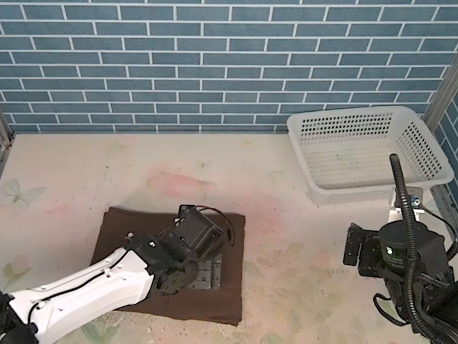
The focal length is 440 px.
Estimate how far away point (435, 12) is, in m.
0.996
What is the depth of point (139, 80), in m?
1.132
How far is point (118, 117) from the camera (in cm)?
123.0
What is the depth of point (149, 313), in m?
0.893
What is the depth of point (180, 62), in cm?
109.1
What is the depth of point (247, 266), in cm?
97.6
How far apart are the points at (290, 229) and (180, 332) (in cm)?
35.4
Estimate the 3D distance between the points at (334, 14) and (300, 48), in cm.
10.9
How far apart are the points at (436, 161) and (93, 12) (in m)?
0.878
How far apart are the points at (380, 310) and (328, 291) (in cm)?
35.4
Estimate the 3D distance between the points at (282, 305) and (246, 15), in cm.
63.9
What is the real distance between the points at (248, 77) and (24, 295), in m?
0.811
